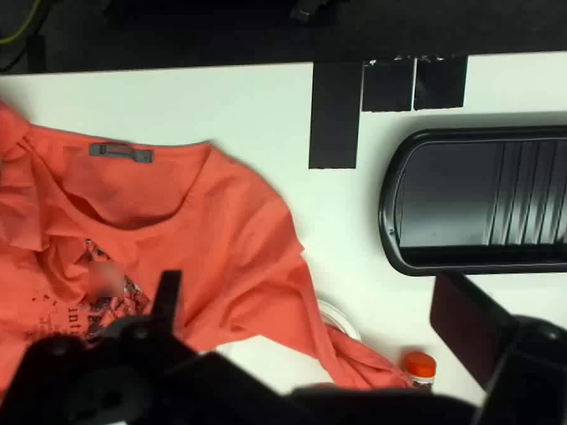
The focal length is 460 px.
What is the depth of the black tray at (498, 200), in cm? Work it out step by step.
True size ≈ 15.1 cm
Edges: (496, 127), (501, 272)
Size in the image = √((501 − 496)² + (272 − 127)²) = 145 px
Distance from the camera = focal length × true size ÷ size in the image = 460 × 15.1 ÷ 145 = 47.9 cm
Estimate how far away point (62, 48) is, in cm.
120.4
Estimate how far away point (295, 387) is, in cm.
56.2
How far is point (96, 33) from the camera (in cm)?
119.1
